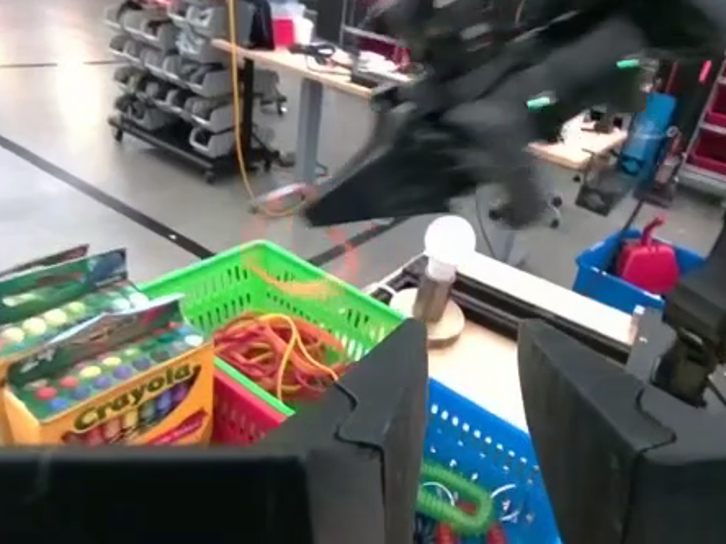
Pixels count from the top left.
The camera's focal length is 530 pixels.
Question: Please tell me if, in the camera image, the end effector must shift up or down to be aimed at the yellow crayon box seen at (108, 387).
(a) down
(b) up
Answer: (a)

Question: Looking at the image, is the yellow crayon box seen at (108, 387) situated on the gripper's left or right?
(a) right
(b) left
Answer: (b)

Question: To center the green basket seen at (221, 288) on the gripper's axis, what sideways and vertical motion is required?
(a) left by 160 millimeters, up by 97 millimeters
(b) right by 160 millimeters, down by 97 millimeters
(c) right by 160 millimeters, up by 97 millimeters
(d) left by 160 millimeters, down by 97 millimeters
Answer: (d)

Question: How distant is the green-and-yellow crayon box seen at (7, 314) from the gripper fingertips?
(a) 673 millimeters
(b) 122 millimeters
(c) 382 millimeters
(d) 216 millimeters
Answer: (d)

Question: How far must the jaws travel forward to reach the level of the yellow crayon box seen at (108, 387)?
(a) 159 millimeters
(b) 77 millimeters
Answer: (b)

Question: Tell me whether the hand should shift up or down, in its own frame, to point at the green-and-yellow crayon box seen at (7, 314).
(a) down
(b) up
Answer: (a)

